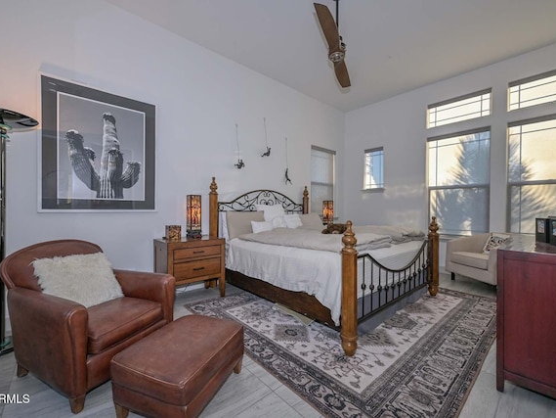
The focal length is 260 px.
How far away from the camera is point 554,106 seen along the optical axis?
3.68 metres

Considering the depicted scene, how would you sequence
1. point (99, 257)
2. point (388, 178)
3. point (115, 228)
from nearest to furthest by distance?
point (99, 257), point (115, 228), point (388, 178)

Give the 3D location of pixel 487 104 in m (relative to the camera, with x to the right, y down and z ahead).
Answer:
(3.40, -1.70, 4.31)

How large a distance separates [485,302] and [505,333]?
6.26ft

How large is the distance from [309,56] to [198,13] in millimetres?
1657

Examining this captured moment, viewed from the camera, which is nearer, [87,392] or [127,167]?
[87,392]

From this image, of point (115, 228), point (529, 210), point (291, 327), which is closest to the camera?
point (291, 327)

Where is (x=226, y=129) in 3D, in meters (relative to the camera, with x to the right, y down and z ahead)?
(-0.81, -1.22, 3.97)

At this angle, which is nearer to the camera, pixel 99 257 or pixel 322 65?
pixel 99 257

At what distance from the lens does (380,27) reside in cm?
327

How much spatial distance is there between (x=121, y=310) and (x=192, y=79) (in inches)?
123

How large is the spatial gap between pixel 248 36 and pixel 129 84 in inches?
64.9

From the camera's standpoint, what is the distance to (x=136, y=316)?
67.5 inches

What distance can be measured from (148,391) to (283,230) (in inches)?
94.6

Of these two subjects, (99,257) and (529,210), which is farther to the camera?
(529,210)

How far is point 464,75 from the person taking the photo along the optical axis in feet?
14.5

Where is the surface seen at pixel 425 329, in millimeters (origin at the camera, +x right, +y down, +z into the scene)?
(1385, 1133, 2477)

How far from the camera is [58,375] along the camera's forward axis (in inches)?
55.4

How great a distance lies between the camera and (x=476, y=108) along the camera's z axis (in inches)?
174

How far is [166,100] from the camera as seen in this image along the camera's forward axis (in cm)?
334

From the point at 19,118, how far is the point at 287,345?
2827 millimetres

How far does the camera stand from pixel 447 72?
440 centimetres

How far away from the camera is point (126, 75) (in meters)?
3.01
